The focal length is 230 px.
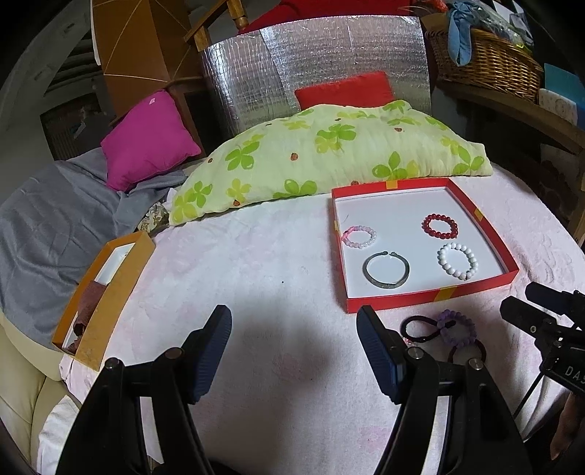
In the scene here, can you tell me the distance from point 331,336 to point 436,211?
29.8 cm

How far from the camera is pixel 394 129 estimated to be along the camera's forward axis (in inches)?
16.73

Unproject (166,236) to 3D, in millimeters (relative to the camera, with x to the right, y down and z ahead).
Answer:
(-341, -40, 541)

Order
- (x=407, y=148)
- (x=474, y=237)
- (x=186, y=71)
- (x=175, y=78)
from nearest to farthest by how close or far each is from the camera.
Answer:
(x=474, y=237) → (x=407, y=148) → (x=175, y=78) → (x=186, y=71)

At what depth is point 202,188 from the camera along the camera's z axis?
20.89 inches

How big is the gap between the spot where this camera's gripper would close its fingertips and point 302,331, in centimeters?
14.6

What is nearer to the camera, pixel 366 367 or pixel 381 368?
pixel 381 368

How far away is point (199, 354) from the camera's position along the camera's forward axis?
7.5 cm

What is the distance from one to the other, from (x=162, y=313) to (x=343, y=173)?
1.488ft

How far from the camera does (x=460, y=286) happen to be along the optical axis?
21.0 centimetres

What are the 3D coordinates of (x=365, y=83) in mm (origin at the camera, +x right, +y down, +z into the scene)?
(308, -703, 708)

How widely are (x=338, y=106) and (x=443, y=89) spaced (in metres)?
0.602

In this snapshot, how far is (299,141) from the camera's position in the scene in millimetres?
474

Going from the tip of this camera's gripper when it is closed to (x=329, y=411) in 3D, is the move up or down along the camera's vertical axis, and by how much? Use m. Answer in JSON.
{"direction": "down", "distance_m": 0.129}

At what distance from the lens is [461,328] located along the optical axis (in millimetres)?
197

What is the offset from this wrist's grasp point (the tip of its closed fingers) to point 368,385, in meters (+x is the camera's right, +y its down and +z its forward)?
(0.079, 0.105, 0.063)

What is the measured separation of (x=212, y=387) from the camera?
0.226 metres

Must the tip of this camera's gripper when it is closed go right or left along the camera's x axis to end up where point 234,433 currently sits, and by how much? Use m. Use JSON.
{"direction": "left", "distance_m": 0.064}

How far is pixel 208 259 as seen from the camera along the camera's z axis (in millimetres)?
407

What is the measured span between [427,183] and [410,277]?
0.250 m

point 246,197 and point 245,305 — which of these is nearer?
point 245,305

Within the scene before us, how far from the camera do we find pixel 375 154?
434 mm

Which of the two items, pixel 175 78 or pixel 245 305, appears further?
pixel 175 78

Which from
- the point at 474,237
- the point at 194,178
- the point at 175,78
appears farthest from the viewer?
the point at 175,78

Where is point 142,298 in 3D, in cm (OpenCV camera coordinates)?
(-30.7, 9.7, 37.8)

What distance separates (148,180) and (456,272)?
89.8cm

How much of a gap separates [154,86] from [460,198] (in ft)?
3.643
